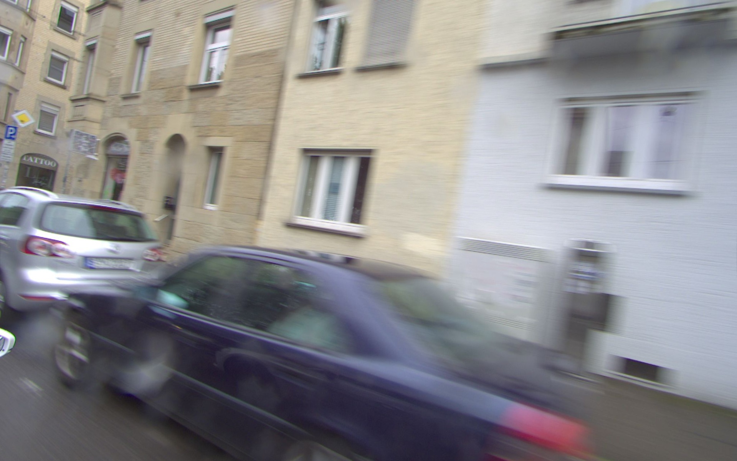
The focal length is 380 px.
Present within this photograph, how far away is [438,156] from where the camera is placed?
661 centimetres

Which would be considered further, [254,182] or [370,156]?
[254,182]

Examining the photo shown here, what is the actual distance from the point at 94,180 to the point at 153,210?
4.01 meters

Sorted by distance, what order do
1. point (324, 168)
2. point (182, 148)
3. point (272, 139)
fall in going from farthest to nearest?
1. point (182, 148)
2. point (272, 139)
3. point (324, 168)

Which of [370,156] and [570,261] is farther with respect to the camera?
[370,156]

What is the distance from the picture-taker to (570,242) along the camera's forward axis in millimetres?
5451

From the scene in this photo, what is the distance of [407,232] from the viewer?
22.2 feet

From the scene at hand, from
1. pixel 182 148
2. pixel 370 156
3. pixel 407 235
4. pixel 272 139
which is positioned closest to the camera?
pixel 407 235

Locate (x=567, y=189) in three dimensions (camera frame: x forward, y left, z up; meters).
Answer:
(5.56, -2.90, 0.72)

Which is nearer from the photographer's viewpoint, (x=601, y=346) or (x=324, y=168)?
(x=601, y=346)

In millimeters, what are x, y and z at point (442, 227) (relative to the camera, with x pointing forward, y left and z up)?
(6479, -1230, 225)

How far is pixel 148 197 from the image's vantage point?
1115 cm

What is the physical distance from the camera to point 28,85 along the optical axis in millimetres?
24240

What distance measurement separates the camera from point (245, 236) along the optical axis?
8.91 m

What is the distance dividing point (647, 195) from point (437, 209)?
2.94 meters

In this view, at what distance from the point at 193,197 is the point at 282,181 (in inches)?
125

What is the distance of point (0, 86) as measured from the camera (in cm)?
2277

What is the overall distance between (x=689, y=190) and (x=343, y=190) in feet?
18.1

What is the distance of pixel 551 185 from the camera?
18.4ft

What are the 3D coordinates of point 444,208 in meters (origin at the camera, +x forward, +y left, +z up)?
(6.45, -1.27, 0.53)

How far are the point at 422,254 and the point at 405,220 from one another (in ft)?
2.22

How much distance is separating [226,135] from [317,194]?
3339 mm

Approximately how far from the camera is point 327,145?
7.93 metres
